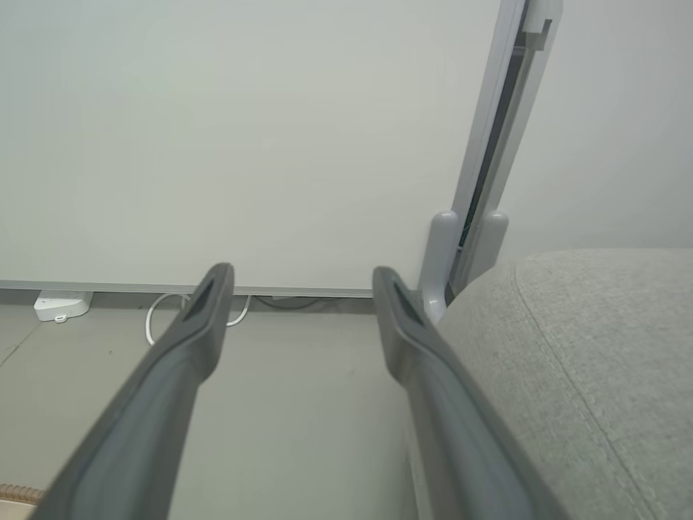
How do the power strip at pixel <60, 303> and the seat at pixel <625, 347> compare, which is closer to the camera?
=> seat
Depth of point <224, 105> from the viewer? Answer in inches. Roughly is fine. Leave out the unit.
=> 18
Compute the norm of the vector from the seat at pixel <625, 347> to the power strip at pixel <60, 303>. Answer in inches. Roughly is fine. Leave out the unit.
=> 33
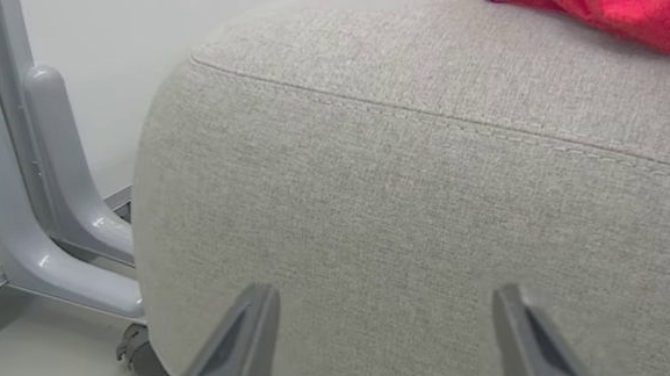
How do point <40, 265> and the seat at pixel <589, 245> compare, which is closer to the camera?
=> seat at pixel <589, 245>
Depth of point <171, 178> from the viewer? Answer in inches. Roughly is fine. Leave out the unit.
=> 13
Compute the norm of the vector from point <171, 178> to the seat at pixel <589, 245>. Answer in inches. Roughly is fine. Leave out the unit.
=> 9
